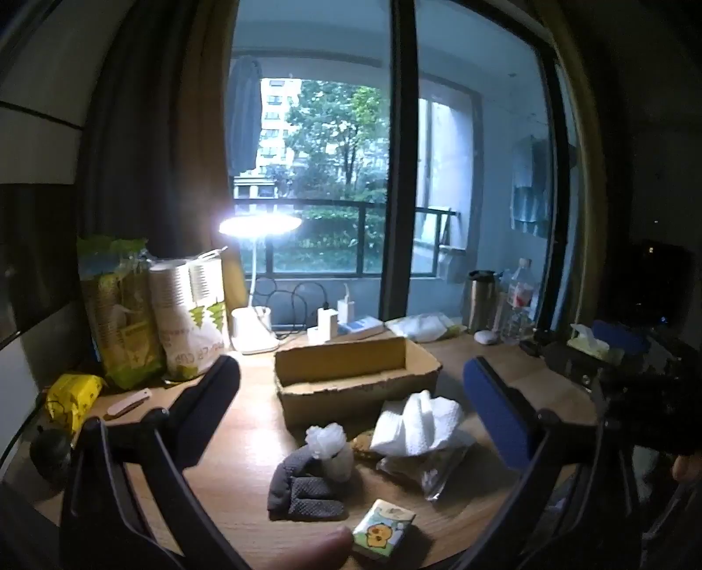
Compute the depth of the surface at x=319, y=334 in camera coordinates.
61.5 cm

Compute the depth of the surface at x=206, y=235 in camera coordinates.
52.1 cm

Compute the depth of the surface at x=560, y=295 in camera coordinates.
100.4 cm

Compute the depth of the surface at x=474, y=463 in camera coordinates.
27.4 cm

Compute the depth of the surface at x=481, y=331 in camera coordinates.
64.7 cm

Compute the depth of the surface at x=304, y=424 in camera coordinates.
35.4 cm

